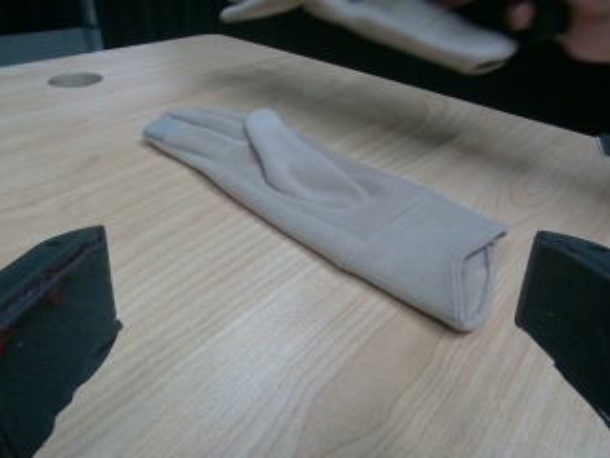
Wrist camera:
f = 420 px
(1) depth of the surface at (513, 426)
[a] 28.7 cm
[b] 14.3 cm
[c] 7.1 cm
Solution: [b]
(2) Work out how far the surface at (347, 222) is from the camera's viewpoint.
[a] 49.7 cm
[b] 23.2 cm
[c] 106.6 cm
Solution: [b]
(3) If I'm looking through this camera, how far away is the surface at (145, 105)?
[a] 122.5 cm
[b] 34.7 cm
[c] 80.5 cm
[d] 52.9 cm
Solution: [b]
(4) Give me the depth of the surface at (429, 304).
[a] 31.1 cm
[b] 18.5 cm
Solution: [b]
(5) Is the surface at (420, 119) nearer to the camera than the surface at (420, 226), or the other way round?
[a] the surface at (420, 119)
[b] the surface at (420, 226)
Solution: [b]
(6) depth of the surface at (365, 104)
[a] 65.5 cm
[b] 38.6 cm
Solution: [b]
